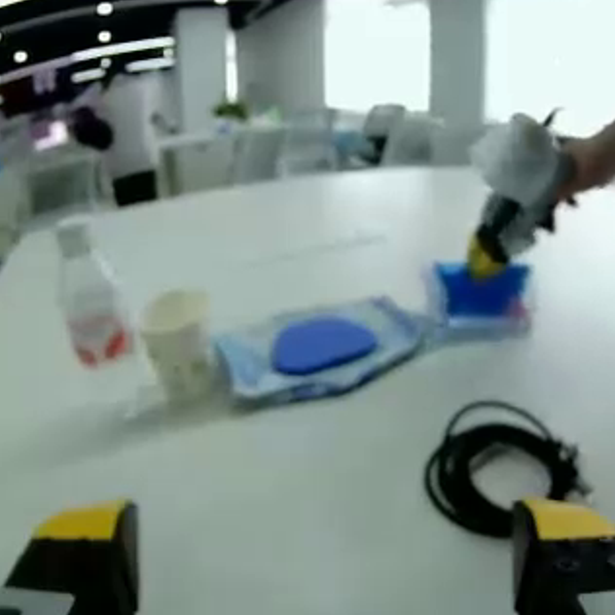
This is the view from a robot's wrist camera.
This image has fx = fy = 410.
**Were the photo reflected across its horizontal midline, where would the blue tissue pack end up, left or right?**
right

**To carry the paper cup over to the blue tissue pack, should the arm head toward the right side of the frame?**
yes

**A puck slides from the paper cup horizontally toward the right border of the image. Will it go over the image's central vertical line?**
yes

